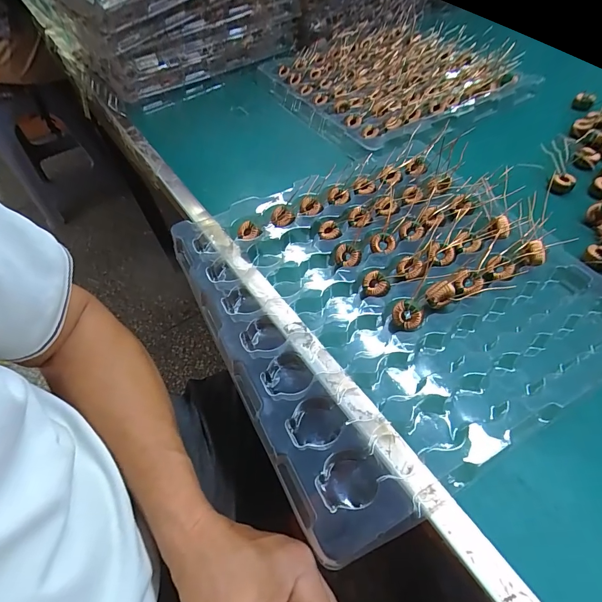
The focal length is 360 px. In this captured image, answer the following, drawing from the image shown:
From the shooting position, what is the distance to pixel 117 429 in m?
0.285

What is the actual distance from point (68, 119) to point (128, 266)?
545mm

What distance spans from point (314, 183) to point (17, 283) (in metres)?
0.259

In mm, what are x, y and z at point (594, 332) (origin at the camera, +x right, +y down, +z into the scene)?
(228, 24, 276)

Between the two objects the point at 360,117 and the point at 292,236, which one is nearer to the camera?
the point at 292,236

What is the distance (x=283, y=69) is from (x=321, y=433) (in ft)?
1.798

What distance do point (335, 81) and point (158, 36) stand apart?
243 millimetres

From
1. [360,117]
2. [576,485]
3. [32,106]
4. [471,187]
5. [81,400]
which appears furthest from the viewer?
[32,106]

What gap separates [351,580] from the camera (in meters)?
0.726

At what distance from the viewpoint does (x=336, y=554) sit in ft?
0.593

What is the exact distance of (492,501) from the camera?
20.8 centimetres

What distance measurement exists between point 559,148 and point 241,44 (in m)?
0.497

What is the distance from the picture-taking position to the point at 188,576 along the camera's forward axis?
22.6cm

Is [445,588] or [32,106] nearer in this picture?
[445,588]

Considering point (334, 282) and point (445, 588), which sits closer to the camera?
point (334, 282)

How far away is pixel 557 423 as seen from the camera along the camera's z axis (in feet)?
0.753

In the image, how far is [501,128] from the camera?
0.439 m

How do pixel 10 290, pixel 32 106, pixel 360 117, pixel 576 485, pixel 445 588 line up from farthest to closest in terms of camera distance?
pixel 32 106 → pixel 445 588 → pixel 360 117 → pixel 10 290 → pixel 576 485

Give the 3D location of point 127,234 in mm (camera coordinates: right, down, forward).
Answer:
(-687, -263, 1417)

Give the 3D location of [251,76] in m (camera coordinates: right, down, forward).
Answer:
(-0.079, -0.362, 0.574)

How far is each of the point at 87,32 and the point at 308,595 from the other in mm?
639

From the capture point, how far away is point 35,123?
4.495 feet

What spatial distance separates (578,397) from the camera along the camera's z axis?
0.238 meters
